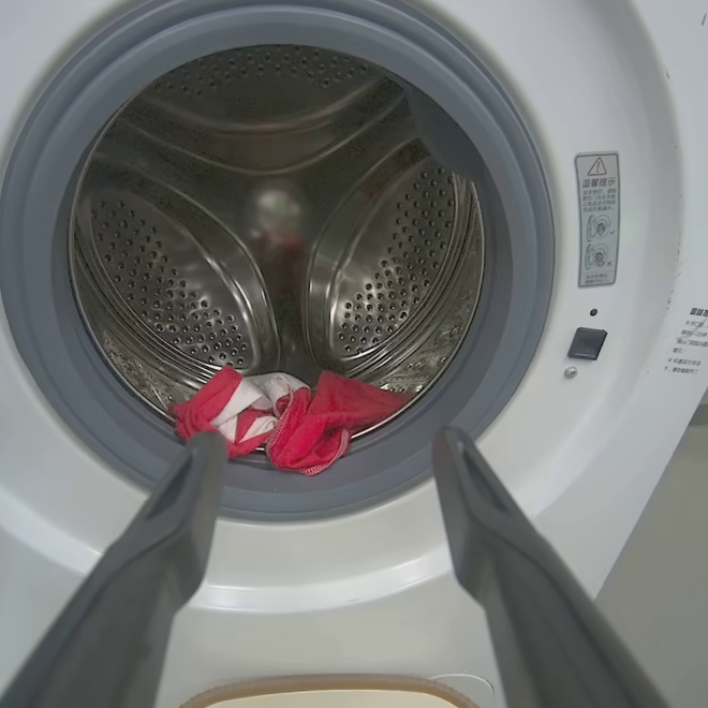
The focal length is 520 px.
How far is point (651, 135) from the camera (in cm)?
29.2
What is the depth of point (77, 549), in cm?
38.9
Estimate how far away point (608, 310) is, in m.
0.352
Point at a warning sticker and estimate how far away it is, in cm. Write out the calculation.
Pixel: (596, 165)
Edge pixels: (597, 154), (601, 285)
Apparent size = sqrt((601 - 597)^2 + (285 - 154)^2) = 131 px
Physical size ≈ 8.2 cm
Depth = focal length * physical size / apparent size = 520 * 8.2 / 131 = 32.5 cm
